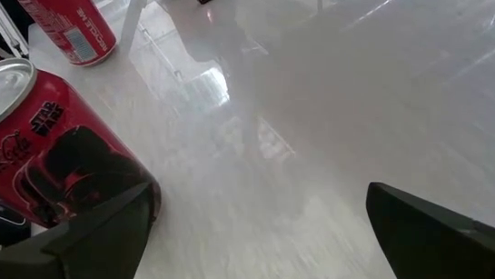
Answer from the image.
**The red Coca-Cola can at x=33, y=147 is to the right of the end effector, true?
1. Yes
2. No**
2. No

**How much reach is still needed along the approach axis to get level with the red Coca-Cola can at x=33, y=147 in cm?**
1.9 centimeters

